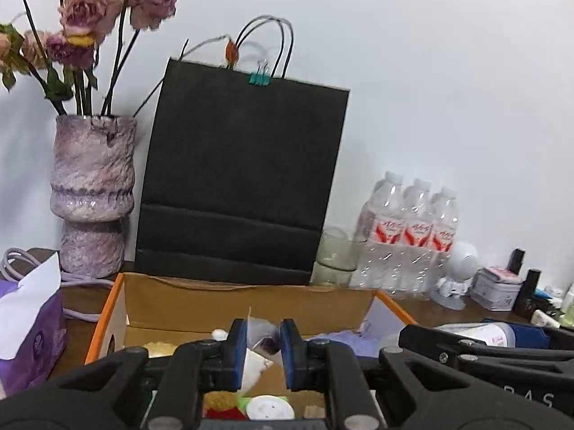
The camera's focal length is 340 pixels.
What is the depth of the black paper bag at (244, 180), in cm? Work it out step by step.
Physical size ≈ 24.8 cm
Opposite edges: (146, 163), (329, 196)
Apparent size = sqrt((329 - 146)^2 + (196 - 163)^2) = 186 px
Depth = focal length * physical size / apparent size = 340 * 24.8 / 186 = 45.3 cm
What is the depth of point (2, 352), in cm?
17.4
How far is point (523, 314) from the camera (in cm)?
59.2
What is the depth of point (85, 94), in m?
0.358
